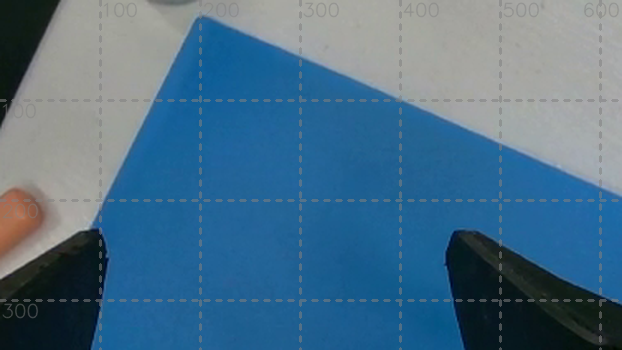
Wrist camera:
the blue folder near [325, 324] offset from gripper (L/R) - right 0.022 m
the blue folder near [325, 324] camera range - 0.298 m
